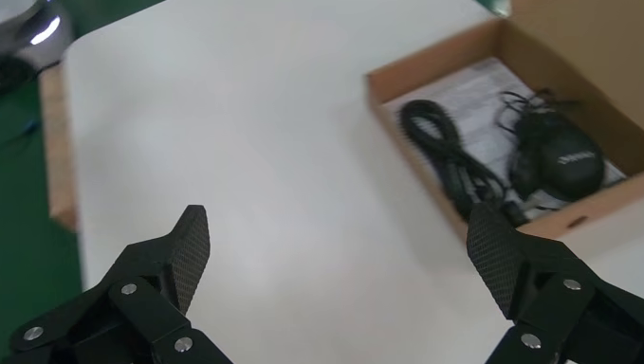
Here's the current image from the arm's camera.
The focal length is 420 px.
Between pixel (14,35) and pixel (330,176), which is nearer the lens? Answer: pixel (330,176)
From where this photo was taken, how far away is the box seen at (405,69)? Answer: ~0.48 meters
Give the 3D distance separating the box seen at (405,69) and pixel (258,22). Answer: ~0.27 meters
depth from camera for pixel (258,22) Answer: ~0.63 meters
